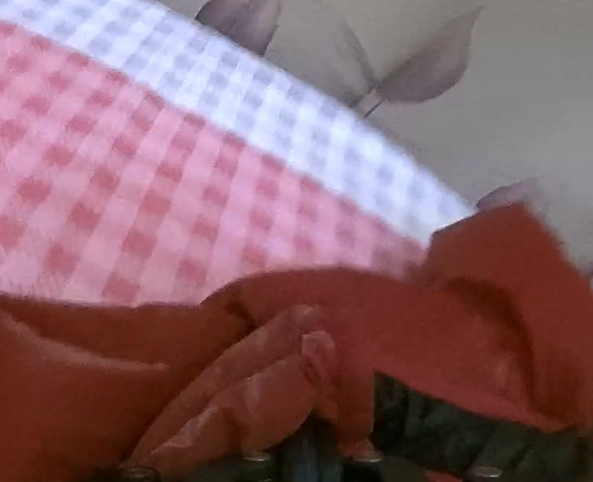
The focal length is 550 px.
Q1. how far apart the spot at (391, 207) and the spot at (308, 167)
(Unit: cm) A rough figure will do. Return JSON.
A1. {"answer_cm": 6}

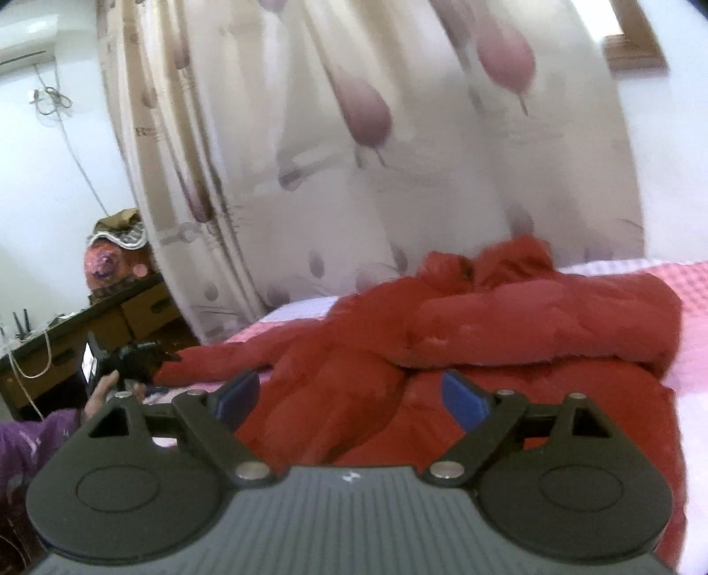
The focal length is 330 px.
Q2. how far apart the spot at (260, 184) and the spot at (440, 19)
(Unit: cm) A rough figure will do. Return JSON.
A2. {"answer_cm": 56}

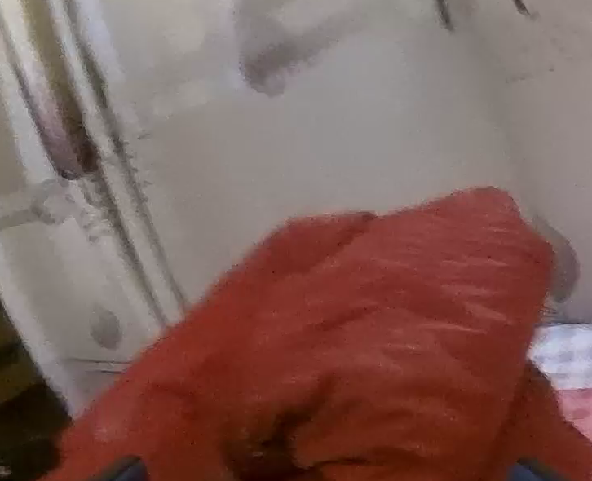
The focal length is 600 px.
Q3. how far apart the spot at (165, 316) and the spot at (119, 17)
(Unit: cm) A rough figure will do. Return JSON.
A3. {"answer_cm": 36}

